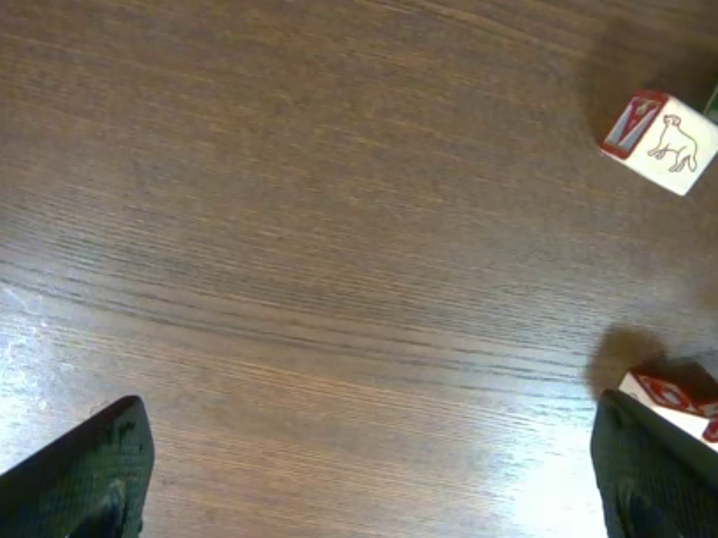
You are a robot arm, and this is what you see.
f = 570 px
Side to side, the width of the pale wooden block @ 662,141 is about 3.9 cm.
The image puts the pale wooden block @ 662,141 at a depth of 22.2 cm.
